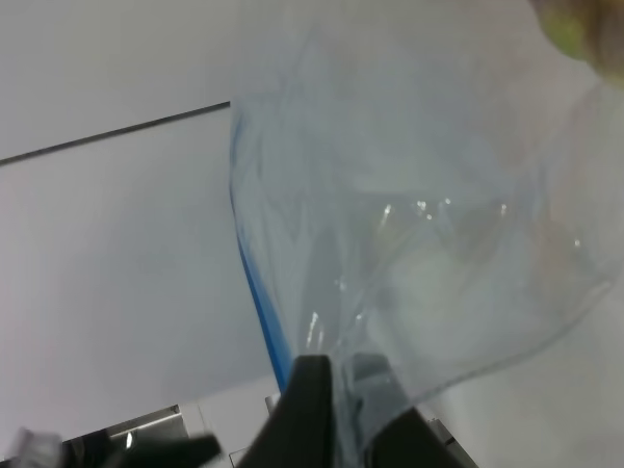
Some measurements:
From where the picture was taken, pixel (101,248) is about 56.4 cm away.
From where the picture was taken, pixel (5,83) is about 49.3 cm away.
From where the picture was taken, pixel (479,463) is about 52.5 cm away.
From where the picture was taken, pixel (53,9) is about 47.2 cm away.
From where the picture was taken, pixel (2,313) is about 57.4 cm away.
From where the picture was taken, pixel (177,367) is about 63.6 cm away.
